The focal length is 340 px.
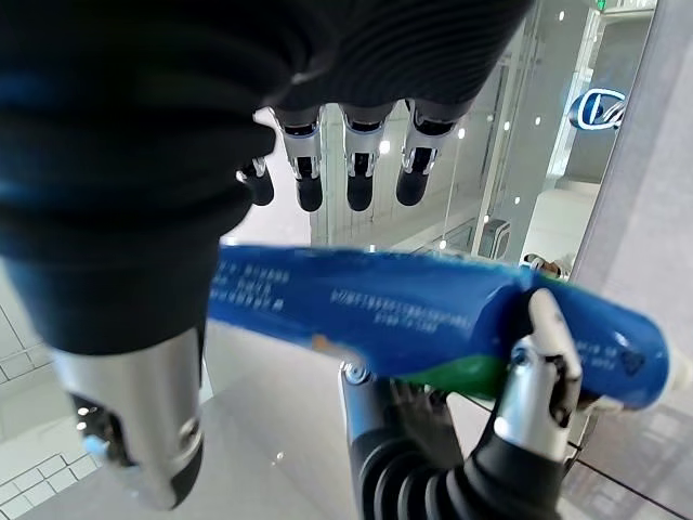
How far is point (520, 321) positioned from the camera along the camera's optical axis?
146mm

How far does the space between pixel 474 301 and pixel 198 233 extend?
126 millimetres

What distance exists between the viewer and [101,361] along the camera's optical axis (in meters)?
0.06

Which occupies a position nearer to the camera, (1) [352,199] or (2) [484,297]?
(2) [484,297]

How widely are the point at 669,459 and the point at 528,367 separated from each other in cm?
61.7

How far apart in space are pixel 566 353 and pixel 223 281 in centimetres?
15.1

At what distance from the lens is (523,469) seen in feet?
0.44

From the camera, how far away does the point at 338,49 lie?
74 millimetres

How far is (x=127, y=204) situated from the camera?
0.05m

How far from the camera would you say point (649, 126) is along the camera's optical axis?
0.43 meters

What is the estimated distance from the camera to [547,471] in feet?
0.44

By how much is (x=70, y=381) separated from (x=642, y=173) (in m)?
0.62

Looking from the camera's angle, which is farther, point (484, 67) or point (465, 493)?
point (465, 493)

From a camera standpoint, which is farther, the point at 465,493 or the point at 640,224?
the point at 640,224

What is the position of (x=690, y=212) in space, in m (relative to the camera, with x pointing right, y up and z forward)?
(0.450, 0.081, 0.422)

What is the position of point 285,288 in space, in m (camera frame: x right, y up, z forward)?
(-0.021, -0.005, 0.160)

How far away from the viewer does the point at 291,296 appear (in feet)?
0.52

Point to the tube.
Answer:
[412,314]
